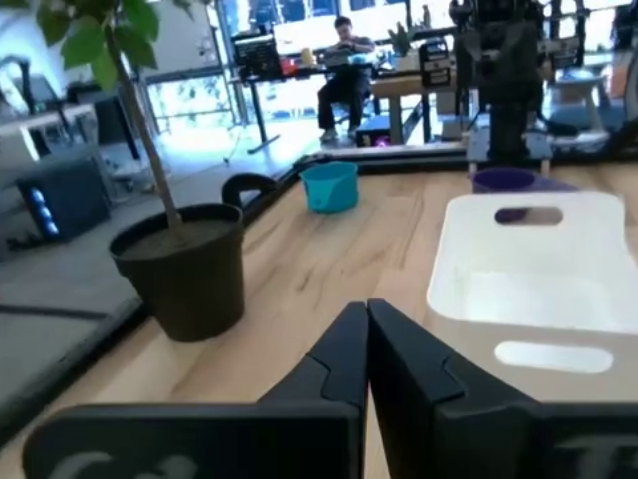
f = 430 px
Input: Quick one: the spot at [57, 97] nearer the lens than the spot at [206, 97]?
Output: Yes.
Input: What depth does the camera see the desk @ [320, 72] at?
Output: 4.12 meters.
Input: Answer this for the image: the spot at [265, 284] closer to the camera than the spot at [504, 205]?
Output: No.
Input: What's the depth of the spot at [628, 441] in this frame?
Output: 0.04 meters.
Input: The spot at [265, 284] is how far from the desk @ [320, 72]?
Output: 3.99 meters.
Input: Need the camera-distance difference: the spot at [12, 325] minus the spot at [525, 288].
Output: 1.80 meters.
Input: What distance is there between the spot at [504, 205] and the spot at [206, 97]?
Output: 4.87 meters.
Input: Can you estimate how far the spot at [12, 325] is from the spot at [525, 288]?
Output: 2.55 meters.
